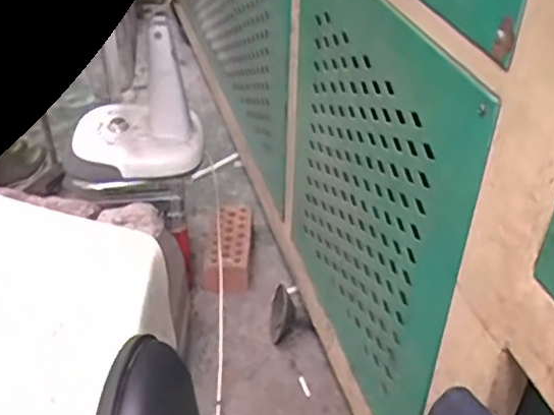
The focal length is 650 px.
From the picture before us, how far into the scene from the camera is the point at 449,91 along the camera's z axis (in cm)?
65.9

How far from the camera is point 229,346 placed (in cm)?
143.6

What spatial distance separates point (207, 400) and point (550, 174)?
3.258 feet

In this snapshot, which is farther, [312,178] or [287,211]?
[287,211]

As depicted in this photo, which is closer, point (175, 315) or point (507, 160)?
point (507, 160)

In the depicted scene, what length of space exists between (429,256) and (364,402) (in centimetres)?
45.5

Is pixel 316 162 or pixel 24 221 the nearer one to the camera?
pixel 316 162

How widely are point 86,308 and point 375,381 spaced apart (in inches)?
19.24

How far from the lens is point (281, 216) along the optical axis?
1.459m

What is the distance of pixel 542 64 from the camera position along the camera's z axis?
0.509 m

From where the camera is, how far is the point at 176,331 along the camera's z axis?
4.191 feet

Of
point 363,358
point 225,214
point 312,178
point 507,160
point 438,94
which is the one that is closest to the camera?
point 507,160

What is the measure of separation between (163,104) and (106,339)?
54.2cm

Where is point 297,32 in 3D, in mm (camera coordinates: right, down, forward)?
(36, -307, 1136)

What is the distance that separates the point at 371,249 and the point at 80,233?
57.4 cm

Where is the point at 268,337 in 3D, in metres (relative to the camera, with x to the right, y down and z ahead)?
(-0.020, 0.293, 1.476)

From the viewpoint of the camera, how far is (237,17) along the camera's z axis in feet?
5.001

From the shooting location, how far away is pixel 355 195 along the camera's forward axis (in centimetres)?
100.1

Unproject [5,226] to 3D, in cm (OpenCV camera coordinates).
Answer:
(-52.9, 3.7, 127.0)

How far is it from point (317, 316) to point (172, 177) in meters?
0.420

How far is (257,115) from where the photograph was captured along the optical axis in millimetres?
1496

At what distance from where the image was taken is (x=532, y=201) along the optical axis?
0.565 m

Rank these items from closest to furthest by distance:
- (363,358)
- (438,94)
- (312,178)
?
(438,94) → (363,358) → (312,178)
